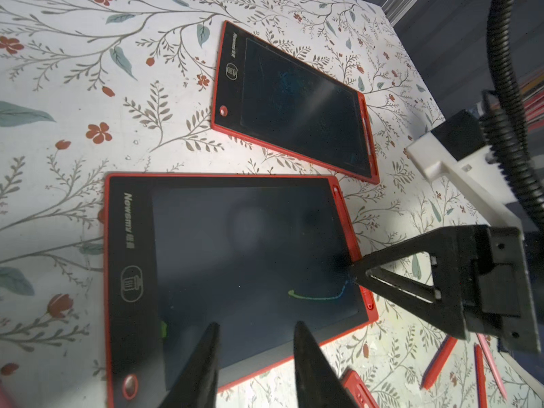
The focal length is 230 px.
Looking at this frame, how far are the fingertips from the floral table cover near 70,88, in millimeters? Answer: About 202 mm
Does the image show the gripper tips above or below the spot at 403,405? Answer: Above
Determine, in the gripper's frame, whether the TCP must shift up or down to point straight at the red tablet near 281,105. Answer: Up
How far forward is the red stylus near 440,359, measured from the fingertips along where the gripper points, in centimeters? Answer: About 8.3 cm
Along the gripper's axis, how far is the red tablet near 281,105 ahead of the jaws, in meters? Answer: About 0.215 m
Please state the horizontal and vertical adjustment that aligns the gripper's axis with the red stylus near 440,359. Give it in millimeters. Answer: 195 mm to the right / 158 mm down
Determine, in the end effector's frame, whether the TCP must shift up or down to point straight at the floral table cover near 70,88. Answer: Up
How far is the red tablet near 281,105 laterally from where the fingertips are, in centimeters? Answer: 3.0 cm to the right
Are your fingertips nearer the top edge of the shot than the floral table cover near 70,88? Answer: No
